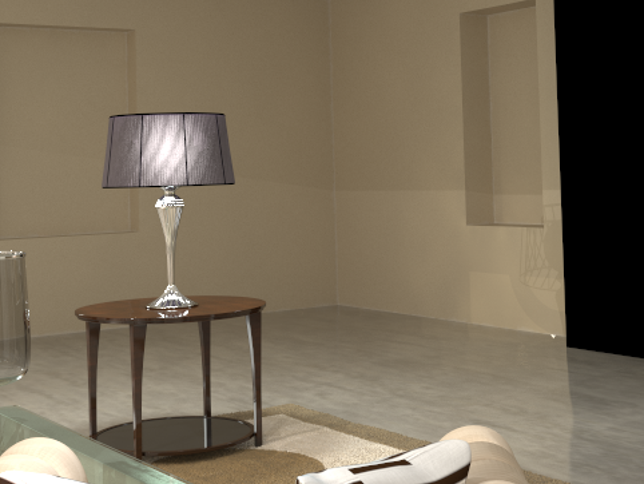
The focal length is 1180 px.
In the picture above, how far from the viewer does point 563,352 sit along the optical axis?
6.20m

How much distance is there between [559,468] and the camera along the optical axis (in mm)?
3877

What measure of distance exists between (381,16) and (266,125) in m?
1.12

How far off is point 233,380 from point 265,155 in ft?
9.54

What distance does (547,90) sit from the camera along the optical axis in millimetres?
6723

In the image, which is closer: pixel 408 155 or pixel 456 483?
pixel 456 483

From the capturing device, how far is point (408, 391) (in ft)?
17.3

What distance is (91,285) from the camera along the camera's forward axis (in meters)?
7.68

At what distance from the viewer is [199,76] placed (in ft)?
26.3

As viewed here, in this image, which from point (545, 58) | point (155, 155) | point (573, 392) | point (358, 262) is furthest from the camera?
point (358, 262)

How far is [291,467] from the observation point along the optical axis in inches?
156

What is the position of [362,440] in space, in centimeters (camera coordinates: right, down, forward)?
(15, 70, 433)

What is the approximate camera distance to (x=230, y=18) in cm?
814

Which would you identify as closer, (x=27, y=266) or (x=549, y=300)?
(x=549, y=300)

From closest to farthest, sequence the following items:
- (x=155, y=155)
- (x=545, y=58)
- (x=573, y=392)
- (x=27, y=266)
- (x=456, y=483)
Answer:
1. (x=456, y=483)
2. (x=155, y=155)
3. (x=573, y=392)
4. (x=545, y=58)
5. (x=27, y=266)

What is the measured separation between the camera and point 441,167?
7.59 m

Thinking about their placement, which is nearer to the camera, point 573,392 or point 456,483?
point 456,483

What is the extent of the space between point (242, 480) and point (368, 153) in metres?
4.69

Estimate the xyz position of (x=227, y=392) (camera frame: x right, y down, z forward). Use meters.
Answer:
(-0.42, 0.66, 5.40)

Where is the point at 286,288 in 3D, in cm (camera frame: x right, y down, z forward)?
(-25, 32, 847)

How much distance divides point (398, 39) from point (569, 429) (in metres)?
4.05

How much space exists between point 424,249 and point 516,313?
3.09ft

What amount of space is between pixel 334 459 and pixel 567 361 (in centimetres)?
221
